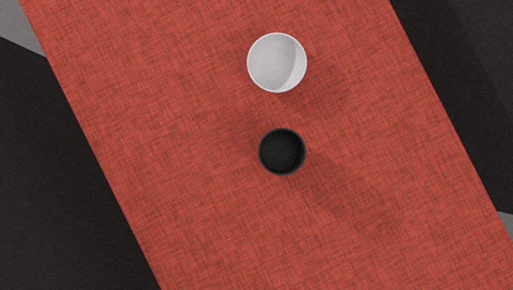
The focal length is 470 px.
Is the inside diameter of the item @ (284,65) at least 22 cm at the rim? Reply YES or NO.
NO
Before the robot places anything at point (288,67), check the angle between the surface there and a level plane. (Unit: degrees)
1
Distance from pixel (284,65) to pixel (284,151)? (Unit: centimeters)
17
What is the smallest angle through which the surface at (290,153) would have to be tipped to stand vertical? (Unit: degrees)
90
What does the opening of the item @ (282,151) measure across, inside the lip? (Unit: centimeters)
7
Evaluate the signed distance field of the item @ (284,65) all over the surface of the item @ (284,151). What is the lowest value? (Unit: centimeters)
7
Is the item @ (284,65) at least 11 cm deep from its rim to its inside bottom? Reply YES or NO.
NO
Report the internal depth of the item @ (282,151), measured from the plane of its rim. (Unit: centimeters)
12
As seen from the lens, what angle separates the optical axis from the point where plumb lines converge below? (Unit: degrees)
1
